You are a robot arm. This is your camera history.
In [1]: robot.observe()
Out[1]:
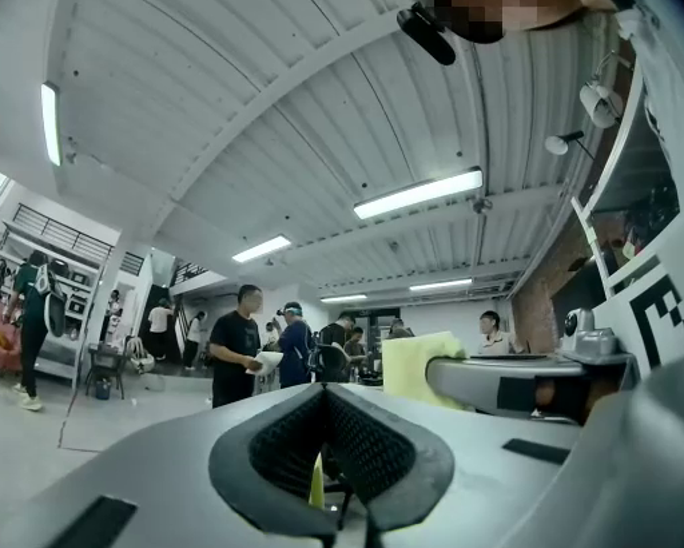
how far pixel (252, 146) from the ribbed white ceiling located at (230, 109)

0.44 meters

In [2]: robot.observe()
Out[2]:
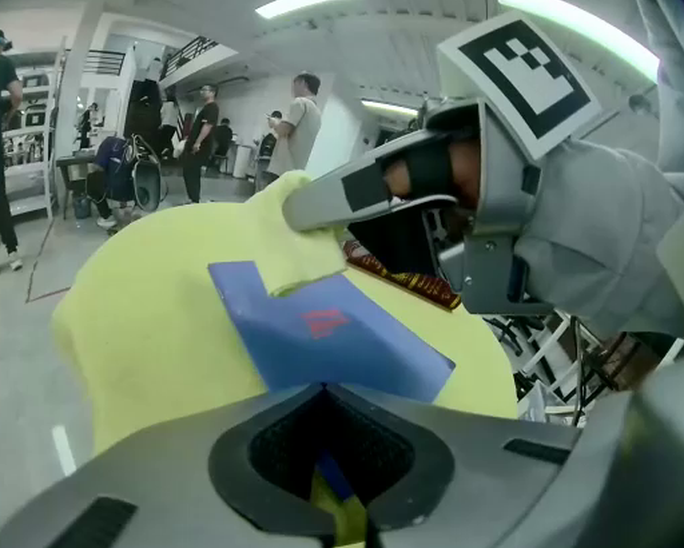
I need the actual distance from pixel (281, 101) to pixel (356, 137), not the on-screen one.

1.93 meters

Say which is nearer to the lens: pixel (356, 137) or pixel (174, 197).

pixel (174, 197)

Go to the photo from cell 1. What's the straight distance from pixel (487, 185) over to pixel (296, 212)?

2.53 meters

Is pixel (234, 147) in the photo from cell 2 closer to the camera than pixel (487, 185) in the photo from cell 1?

no

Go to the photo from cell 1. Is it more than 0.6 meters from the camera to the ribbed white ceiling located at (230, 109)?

yes

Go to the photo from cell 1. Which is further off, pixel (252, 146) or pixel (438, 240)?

pixel (438, 240)

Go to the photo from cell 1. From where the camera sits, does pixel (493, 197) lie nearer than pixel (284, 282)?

yes

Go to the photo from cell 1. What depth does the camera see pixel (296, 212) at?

2.78 meters

